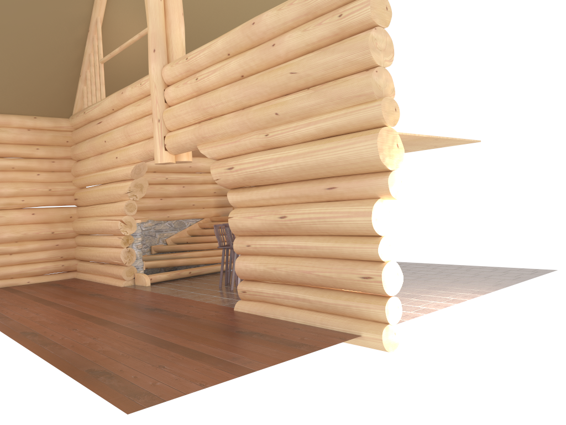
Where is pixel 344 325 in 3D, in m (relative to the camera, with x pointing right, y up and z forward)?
(0.77, -1.41, 6.10)

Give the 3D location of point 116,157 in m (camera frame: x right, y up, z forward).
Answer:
(-3.80, 1.25, 11.18)

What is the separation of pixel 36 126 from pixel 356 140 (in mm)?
10305

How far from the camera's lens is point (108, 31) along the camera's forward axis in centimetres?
1266

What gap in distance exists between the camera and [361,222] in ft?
19.2

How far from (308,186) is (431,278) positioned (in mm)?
4438

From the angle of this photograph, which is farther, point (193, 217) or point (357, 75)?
point (193, 217)

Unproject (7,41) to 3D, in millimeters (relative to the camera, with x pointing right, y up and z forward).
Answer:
(-6462, 3999, 11496)

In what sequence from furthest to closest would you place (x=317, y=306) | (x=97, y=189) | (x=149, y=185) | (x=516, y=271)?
(x=149, y=185) > (x=97, y=189) > (x=516, y=271) > (x=317, y=306)

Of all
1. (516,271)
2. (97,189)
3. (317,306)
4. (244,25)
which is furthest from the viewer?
(97,189)

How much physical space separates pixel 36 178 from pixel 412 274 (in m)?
9.84

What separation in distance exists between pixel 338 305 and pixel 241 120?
3.22 meters

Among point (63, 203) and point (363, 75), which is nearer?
point (363, 75)

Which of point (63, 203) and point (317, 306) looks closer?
point (317, 306)

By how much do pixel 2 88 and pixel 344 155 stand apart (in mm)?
10072

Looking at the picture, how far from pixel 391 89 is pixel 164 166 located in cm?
862

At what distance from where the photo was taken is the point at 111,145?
11.5 metres

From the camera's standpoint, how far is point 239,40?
25.0 ft

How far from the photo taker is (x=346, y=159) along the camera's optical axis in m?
5.98

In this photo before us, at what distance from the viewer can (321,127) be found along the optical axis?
6350 mm

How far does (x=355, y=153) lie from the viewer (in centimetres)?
586

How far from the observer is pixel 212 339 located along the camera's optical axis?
6105 mm

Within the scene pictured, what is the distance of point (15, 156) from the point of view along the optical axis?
41.4ft
